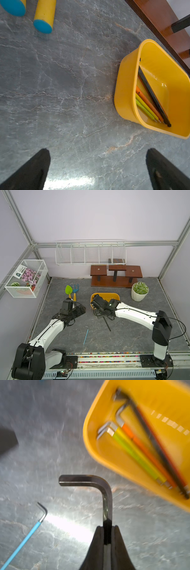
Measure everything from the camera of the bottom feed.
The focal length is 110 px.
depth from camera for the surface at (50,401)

0.224 m

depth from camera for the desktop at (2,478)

0.223 m

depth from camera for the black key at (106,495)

0.097 m

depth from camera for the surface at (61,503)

0.216 m

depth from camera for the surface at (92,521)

0.212 m

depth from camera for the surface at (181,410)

0.174 m

